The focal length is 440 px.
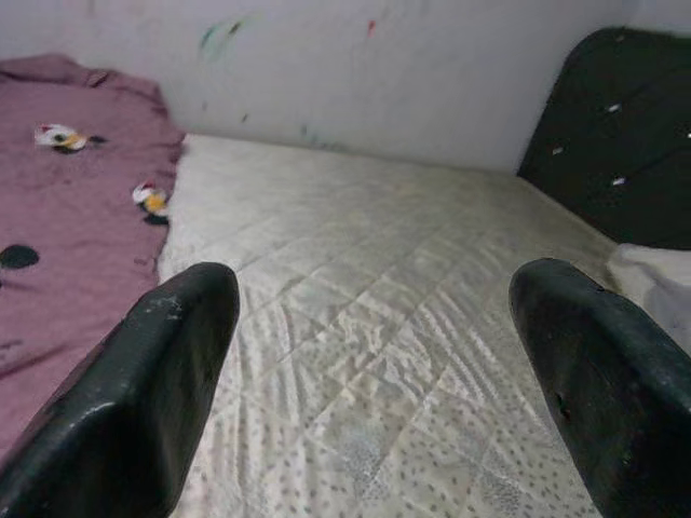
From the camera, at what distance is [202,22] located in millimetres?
1161

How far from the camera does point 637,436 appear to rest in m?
0.06

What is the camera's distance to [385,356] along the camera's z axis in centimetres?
66.0

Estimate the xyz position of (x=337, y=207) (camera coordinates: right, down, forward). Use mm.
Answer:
(-28, -129, 1070)

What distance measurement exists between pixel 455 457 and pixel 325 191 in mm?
761

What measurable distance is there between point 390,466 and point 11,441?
1.257ft

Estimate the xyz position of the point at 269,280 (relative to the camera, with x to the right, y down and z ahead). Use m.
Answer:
(-0.137, 0.034, 0.758)

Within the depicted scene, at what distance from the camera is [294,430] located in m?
0.52

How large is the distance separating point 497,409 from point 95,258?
63.8 centimetres

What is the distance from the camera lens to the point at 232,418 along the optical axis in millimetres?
512

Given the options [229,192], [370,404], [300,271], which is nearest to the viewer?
[370,404]

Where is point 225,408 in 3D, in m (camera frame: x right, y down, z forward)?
(-0.147, 0.176, 0.520)

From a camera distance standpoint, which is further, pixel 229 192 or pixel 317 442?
pixel 229 192

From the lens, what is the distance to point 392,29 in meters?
1.30

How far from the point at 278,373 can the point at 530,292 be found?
20.81 inches

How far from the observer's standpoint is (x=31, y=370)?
0.48 meters

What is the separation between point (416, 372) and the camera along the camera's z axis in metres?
0.65

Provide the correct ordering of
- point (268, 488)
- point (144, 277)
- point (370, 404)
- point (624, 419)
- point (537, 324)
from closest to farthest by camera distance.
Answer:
point (624, 419), point (537, 324), point (268, 488), point (370, 404), point (144, 277)

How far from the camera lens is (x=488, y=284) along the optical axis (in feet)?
3.02

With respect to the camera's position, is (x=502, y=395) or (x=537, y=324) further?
(x=502, y=395)

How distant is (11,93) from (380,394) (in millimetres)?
1051

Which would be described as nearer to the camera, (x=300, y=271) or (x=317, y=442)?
(x=317, y=442)

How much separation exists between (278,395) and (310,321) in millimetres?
159
